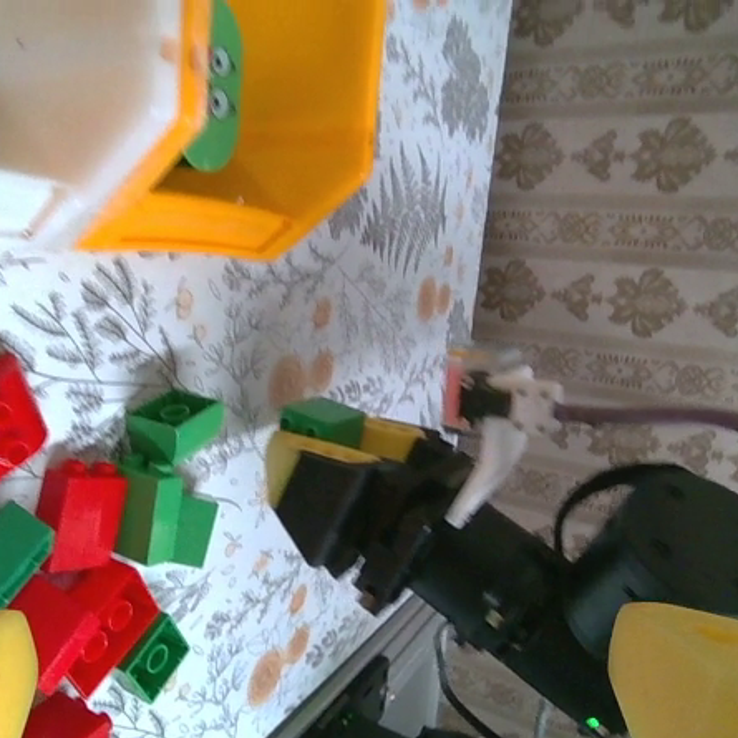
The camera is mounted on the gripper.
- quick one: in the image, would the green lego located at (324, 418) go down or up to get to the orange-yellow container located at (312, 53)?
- up
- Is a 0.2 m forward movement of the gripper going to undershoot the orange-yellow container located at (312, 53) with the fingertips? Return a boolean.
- true
